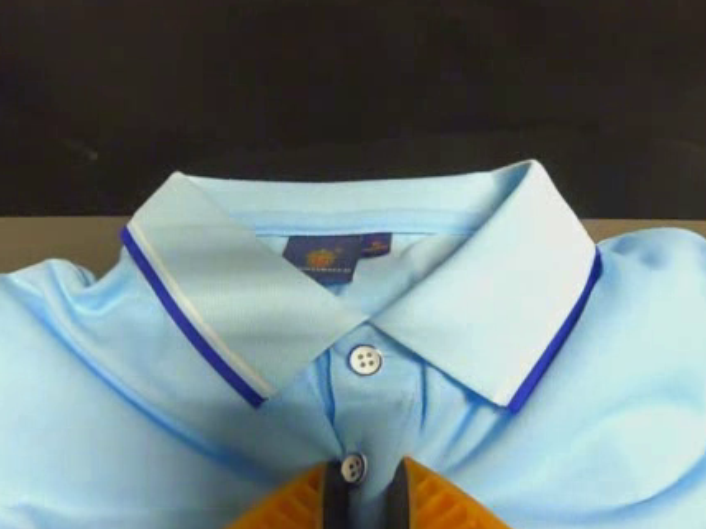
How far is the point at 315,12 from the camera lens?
1.703ft

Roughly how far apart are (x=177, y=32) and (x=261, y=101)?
0.491 feet

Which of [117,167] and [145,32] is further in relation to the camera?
[117,167]

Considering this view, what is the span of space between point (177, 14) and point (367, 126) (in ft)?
0.982

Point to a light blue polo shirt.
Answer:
(81, 445)

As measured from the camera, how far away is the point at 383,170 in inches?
29.62

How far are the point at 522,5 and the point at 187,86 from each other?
0.410 meters

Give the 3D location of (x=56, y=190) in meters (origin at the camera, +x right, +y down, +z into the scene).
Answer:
(-0.438, -0.119, 0.689)

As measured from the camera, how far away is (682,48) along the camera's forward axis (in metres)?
0.558

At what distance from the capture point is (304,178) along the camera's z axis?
2.452 ft

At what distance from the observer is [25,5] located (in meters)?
0.431

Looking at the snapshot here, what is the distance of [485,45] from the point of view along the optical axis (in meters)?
0.574

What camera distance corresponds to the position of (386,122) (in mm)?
675

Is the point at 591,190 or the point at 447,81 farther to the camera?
the point at 591,190

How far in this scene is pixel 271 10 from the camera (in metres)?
0.508

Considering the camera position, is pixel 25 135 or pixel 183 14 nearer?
pixel 183 14

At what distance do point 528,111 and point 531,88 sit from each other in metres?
0.045

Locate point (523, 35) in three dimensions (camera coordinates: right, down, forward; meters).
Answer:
(0.204, -0.315, 0.560)
